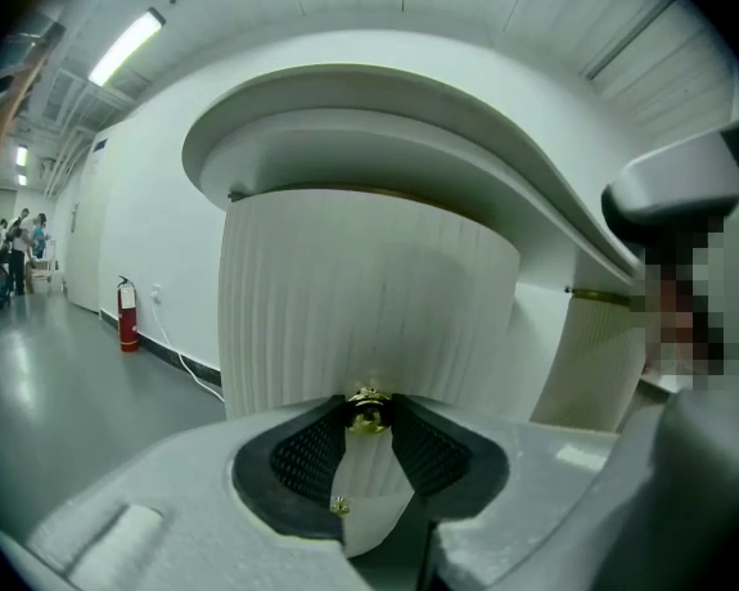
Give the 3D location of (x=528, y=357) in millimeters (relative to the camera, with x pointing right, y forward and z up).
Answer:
(669, 650, -259)

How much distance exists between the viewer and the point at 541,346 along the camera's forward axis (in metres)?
0.631

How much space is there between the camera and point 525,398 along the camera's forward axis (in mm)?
640

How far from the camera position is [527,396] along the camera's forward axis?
25.06 inches

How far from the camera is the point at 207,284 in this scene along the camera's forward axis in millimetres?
767

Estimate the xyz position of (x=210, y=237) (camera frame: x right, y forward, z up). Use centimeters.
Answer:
(-74.2, 74.2, 27.7)

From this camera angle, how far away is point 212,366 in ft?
2.654

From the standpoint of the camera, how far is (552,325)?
62.7cm

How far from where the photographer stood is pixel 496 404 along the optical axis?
0.687 metres

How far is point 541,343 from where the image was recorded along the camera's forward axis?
24.91 inches

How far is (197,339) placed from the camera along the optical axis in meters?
0.801
